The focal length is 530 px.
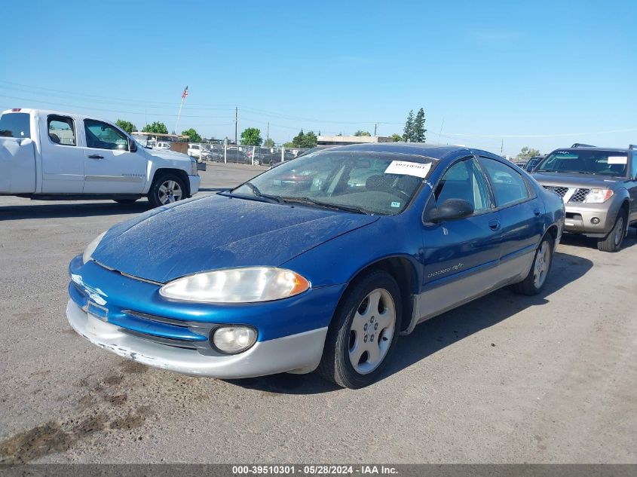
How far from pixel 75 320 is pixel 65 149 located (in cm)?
653

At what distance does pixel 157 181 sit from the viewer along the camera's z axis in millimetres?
10109

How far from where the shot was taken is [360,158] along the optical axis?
4.21 m

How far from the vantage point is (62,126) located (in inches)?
342

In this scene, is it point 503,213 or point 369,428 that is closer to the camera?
point 369,428

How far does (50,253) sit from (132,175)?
12.5 feet

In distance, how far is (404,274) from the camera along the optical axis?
3.38m

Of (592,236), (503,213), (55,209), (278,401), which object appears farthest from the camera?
(55,209)

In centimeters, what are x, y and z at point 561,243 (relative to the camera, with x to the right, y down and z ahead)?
(410, 9, 890)

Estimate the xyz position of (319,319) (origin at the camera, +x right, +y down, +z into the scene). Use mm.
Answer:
(4, 424, 2746)

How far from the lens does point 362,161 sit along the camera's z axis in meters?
4.15

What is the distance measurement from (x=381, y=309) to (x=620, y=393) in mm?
1643

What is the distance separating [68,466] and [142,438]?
13.5 inches

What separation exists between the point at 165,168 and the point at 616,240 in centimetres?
798

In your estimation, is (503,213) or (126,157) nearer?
(503,213)

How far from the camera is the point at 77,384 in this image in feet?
9.84

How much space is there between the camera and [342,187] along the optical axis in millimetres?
3918

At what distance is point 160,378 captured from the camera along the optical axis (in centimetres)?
313

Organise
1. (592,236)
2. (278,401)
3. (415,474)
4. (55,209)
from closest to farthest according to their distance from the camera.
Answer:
(415,474) < (278,401) < (592,236) < (55,209)

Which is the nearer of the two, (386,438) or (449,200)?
(386,438)

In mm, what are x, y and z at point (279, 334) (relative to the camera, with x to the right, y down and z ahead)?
(-195, 481, 2623)

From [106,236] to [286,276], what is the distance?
1394 millimetres

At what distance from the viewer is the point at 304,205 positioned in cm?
362
